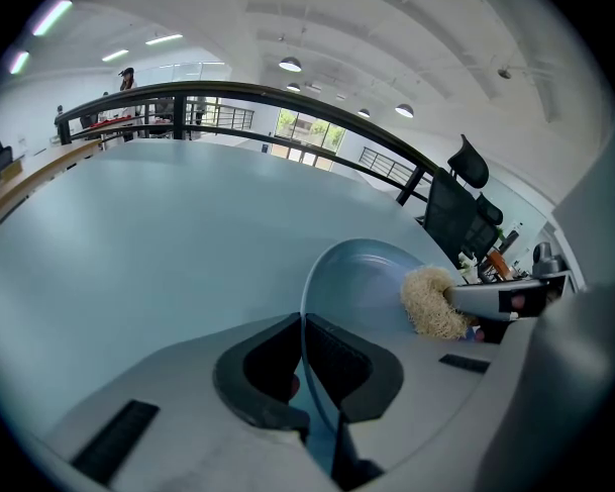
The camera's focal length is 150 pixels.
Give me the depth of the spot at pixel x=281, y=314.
124mm

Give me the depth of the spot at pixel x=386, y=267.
198mm

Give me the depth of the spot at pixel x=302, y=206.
276mm

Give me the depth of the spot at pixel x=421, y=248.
338mm

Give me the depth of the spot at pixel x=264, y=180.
312mm

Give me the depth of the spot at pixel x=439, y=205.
483mm

